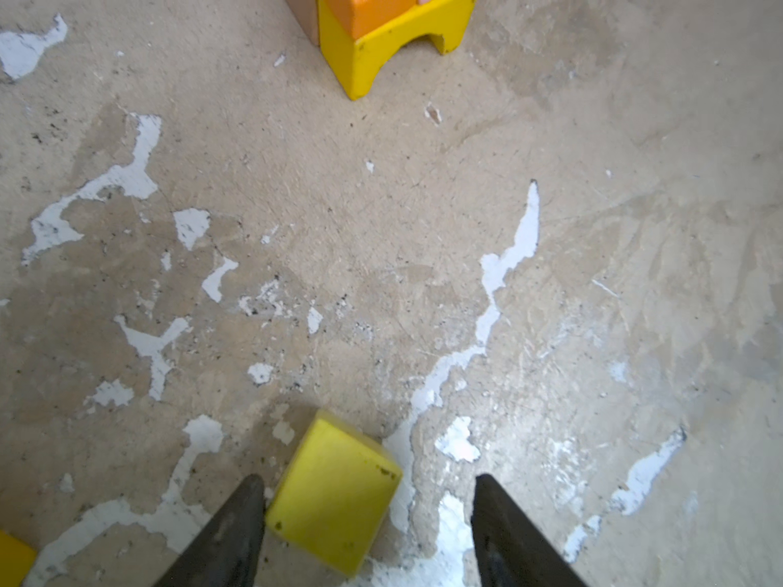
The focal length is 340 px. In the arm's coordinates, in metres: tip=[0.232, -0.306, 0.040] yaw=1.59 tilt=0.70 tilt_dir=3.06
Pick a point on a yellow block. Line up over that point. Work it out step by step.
Yellow block: at (343, 476)
Where the gripper would land: (366, 499)
Gap right in the image ≈ -0.007 m
Gap up in the image ≈ 0.006 m
Image right, in the arm's axes = (cos(yaw), sin(yaw)) = (cos(1.59), sin(1.59)) = (-0.019, 1.000)
Image up, in the arm's axes = (-sin(yaw), cos(yaw)) = (-1.000, -0.019)
Move = gap right × image right + gap up × image up = -0.007 × (-0.019, 1.000) + 0.006 × (-1.000, -0.019) = (-0.006, -0.007) m
Goal = tip + move = (0.232, -0.306) + (-0.006, -0.007) = (0.226, -0.313) m
Distance to move = √((-0.006)² + (-0.007)²) = 0.009 m
Lined up already (within 0.02 m)? 0.009 < 0.02, so yes
